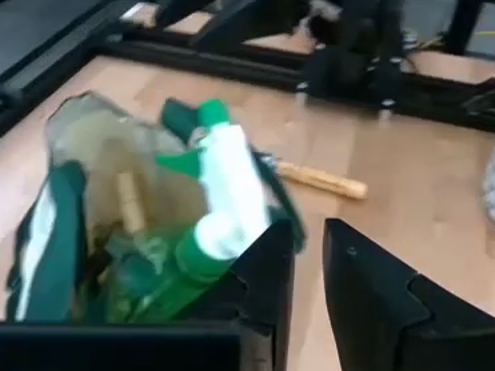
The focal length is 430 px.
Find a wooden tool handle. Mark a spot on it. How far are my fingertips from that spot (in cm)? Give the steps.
Where the fingertips would meet: pixel (305, 237), depth: about 11.0 cm
Wooden tool handle: pixel (348, 188), depth: about 42.6 cm
Ahead = object depth - fingertip depth = 42.6 - 11.0 = 31.6 cm
Right of the fingertips: about 7.2 cm
Down from the fingertips: about 0.8 cm
Total distance = sqrt(ahead^2 + right^2 + down^2) = sqrt(31.6^2 + 7.2^2 + 0.8^2) = 32.4 cm
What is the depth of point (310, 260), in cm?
37.9
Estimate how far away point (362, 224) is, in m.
0.410
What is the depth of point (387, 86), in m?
0.534
